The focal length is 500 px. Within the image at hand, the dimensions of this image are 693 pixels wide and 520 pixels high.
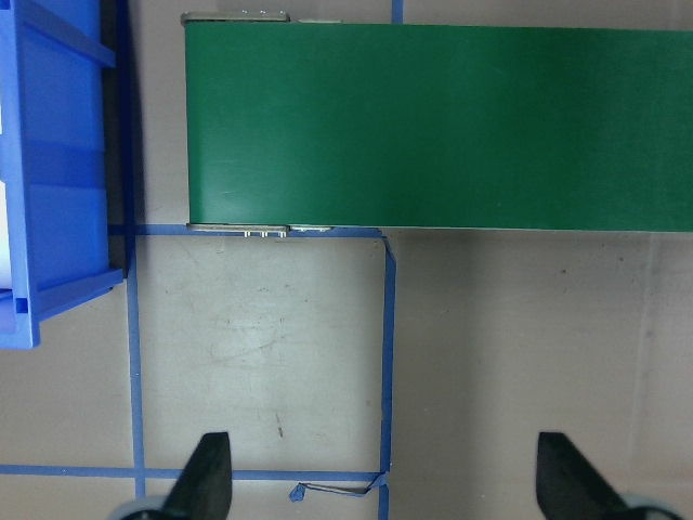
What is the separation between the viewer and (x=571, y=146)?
0.383 meters

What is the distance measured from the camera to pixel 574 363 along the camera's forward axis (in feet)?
1.560

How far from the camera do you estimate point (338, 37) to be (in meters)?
0.371

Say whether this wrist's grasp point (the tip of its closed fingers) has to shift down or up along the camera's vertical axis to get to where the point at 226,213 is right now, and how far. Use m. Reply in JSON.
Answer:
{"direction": "up", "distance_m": 0.095}

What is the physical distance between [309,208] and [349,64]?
11.1 cm

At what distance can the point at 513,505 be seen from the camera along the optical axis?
495 millimetres

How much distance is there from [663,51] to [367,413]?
0.387m

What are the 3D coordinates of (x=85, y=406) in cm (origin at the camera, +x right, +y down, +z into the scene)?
(-25.5, 13.9, 48.3)

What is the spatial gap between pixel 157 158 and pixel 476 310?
322 mm

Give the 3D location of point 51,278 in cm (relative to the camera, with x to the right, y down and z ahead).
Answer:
(-21.8, 1.2, 36.6)

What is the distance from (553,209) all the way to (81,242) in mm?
377

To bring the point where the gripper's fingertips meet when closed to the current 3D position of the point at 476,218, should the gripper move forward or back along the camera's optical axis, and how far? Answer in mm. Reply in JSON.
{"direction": "forward", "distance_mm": 228}

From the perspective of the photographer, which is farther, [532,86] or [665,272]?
[665,272]

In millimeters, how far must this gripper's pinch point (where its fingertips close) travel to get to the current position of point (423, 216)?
250

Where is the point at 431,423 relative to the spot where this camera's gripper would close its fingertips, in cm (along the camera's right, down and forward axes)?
(6.7, 9.8, 32.4)

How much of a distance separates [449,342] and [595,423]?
163 millimetres

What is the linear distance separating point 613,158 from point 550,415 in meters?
0.247

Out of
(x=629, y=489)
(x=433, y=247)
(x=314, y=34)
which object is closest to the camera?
(x=314, y=34)

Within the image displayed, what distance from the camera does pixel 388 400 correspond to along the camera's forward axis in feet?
1.577

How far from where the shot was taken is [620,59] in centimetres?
37.4

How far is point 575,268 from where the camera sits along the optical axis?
463mm

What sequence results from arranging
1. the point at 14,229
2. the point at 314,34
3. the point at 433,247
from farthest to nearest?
the point at 433,247 > the point at 314,34 > the point at 14,229

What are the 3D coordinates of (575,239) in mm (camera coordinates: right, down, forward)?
(207, -20, 459)

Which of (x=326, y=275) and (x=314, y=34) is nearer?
(x=314, y=34)

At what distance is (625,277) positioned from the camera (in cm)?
46.4

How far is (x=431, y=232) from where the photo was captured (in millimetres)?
459

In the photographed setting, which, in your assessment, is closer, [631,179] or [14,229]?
[14,229]
